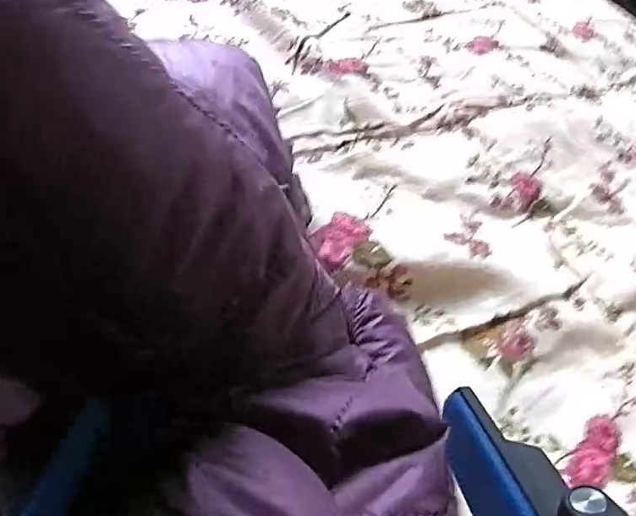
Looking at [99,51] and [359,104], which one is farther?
[359,104]

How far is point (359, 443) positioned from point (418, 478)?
0.050ft

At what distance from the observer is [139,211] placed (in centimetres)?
8.4

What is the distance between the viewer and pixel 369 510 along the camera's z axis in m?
0.10

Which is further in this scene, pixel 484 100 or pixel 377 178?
pixel 484 100

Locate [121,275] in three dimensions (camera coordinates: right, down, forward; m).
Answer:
(-0.035, 0.003, 0.088)

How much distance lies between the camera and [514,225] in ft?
0.66

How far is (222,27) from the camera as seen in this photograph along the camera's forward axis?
268 millimetres

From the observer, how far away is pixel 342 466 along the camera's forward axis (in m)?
0.10

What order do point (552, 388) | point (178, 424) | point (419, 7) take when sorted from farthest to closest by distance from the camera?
1. point (419, 7)
2. point (552, 388)
3. point (178, 424)

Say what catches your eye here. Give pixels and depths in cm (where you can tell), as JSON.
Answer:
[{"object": "purple puffer jacket", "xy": [74, 341]}, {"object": "floral quilt", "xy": [573, 172], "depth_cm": 22.2}]

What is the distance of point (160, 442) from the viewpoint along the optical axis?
0.330ft

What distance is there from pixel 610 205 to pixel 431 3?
0.17 meters

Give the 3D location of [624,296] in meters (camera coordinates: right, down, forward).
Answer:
(0.124, 0.015, 0.184)

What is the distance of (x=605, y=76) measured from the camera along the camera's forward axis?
0.902 feet

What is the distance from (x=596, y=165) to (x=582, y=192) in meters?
0.03

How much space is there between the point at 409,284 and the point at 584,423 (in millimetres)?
79

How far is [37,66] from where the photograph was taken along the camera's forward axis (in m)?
0.07
